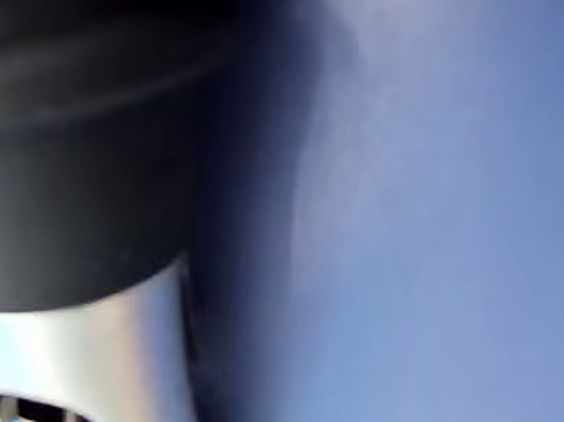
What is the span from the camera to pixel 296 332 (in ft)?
0.436

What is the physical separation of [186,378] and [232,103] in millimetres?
53

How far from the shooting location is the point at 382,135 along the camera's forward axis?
113 mm

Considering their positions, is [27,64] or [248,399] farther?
[248,399]

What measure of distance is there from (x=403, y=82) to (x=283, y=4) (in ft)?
0.094

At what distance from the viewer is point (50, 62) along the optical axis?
2.41 inches

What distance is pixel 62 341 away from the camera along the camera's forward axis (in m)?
0.081

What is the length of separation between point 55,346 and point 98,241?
0.063ft

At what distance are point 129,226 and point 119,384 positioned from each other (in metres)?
0.027

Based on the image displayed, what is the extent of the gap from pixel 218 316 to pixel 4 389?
54mm

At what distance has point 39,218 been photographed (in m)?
0.070

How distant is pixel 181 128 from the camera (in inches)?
3.19

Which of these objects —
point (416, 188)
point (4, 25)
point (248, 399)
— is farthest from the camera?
point (248, 399)

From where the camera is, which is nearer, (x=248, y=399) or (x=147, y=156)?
(x=147, y=156)

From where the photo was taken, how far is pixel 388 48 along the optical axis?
10.9cm

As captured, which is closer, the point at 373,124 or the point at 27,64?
the point at 27,64

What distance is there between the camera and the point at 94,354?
8.4cm

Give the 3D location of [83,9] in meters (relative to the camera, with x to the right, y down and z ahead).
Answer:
(-0.025, -0.025, 0.063)

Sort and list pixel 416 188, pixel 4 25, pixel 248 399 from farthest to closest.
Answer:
pixel 248 399, pixel 416 188, pixel 4 25

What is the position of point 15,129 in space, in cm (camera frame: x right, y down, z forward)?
(-3.2, -1.0, 6.1)

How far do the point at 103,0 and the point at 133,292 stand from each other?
0.149ft

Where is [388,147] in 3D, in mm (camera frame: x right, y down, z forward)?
(22, -13, 113)

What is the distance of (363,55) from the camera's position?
0.368 ft
